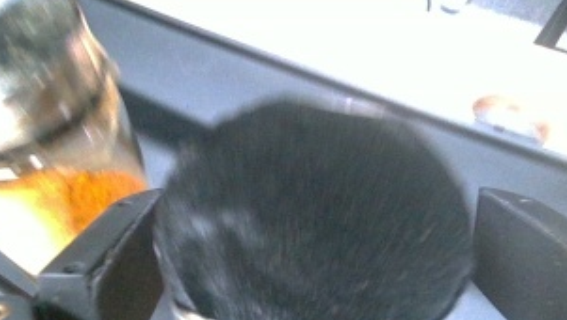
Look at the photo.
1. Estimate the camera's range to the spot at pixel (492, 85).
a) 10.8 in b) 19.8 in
a
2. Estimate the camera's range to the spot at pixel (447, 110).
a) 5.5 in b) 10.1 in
b
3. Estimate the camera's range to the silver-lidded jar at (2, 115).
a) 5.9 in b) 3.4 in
b
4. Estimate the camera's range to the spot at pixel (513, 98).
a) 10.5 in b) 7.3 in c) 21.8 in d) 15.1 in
a
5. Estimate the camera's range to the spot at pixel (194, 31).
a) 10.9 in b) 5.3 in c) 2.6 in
a
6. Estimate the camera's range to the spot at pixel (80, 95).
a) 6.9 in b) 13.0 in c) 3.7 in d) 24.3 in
c
